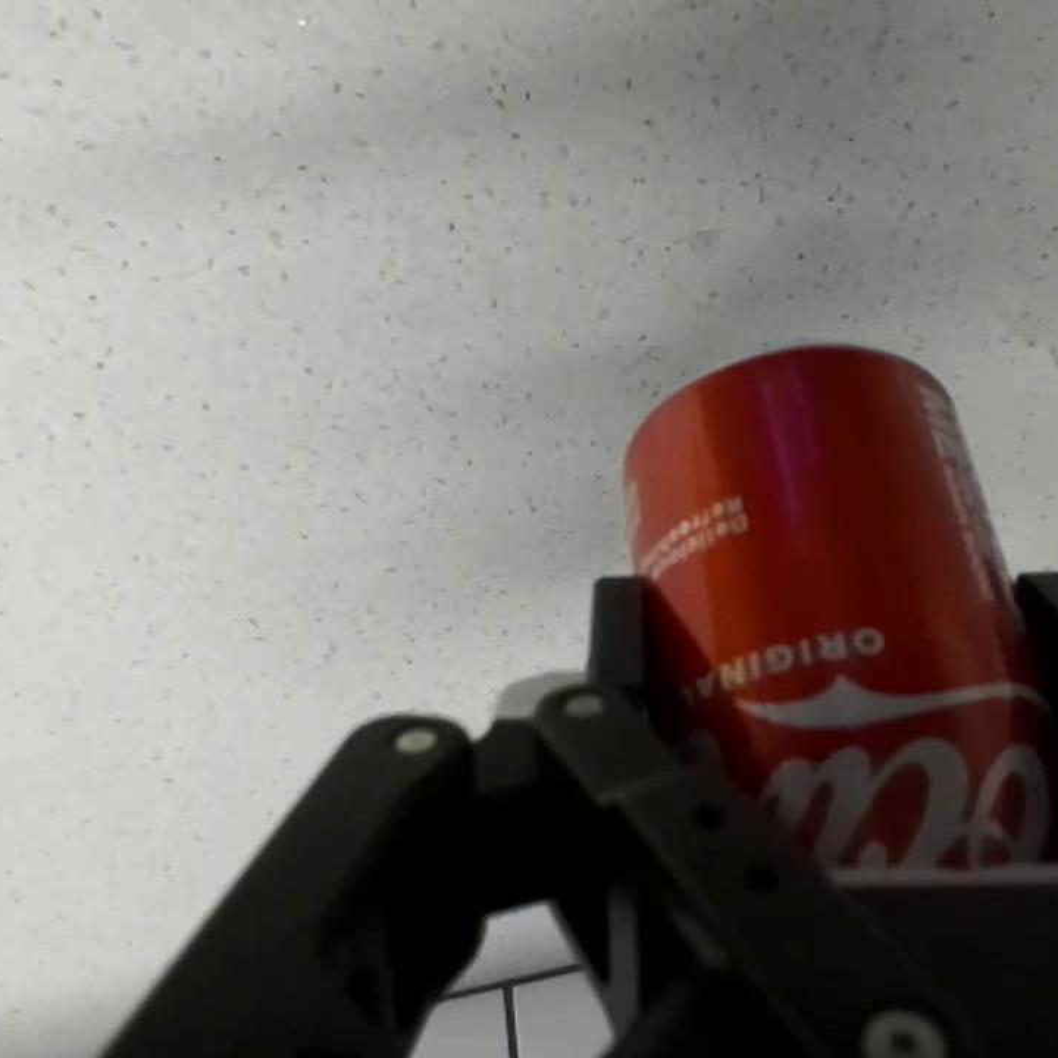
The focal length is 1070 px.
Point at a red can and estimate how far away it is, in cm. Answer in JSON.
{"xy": [832, 626], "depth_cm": 13.7}
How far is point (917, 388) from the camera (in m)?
0.165
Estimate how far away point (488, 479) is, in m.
0.390
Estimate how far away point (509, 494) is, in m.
0.394
